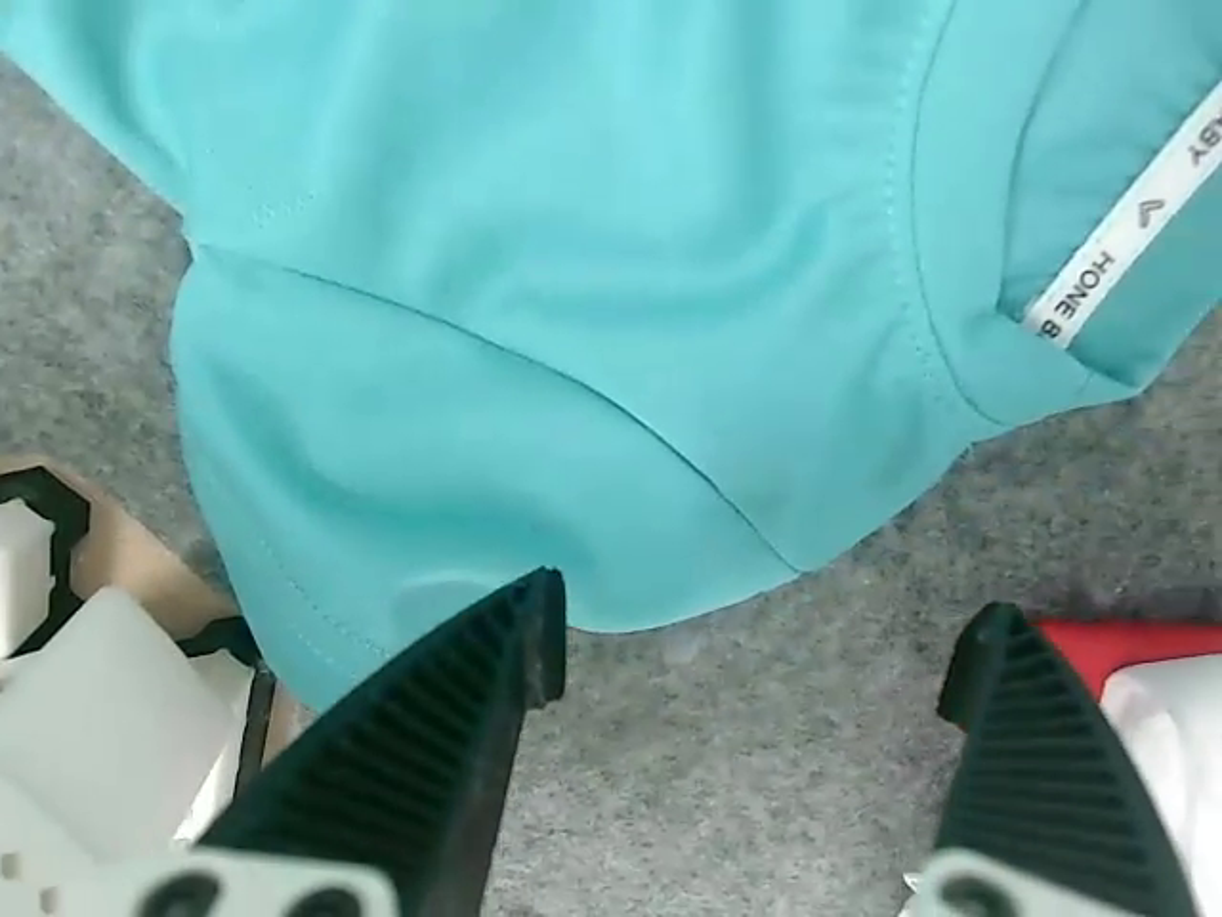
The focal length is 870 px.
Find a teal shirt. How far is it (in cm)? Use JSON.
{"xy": [573, 346], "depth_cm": 17.4}
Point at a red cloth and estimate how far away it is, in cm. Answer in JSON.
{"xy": [1127, 648], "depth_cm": 18.8}
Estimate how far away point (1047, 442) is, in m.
0.186
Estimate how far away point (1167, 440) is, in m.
0.187
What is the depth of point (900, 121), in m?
0.159
